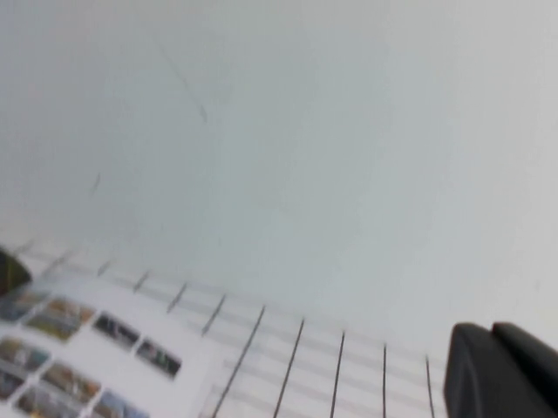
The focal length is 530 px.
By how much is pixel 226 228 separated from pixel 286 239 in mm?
67

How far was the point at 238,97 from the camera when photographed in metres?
0.522

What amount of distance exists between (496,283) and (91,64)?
1.541 ft

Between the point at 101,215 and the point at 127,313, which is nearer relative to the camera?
the point at 127,313

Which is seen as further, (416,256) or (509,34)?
(416,256)

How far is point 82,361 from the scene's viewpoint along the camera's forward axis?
0.418 metres

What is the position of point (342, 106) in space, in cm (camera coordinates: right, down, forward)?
(6.2, -10.9, 50.7)

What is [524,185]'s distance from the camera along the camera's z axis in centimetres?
50.6

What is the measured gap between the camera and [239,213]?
571 mm

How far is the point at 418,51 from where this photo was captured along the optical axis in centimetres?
47.4

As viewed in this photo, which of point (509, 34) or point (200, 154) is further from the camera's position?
point (200, 154)

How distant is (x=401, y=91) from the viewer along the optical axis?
1.609 feet

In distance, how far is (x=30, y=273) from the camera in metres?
0.537

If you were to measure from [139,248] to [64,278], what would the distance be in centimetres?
9.9

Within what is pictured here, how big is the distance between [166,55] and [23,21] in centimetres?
14.7

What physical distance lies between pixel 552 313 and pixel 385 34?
332 mm

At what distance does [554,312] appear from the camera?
1.807 feet

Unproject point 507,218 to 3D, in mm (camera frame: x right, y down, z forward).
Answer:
(226, -2, 523)

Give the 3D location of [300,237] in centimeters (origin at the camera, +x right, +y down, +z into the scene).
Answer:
(2.5, 1.8, 57.1)

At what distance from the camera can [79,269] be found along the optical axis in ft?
1.994

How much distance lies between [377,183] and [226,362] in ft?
0.760
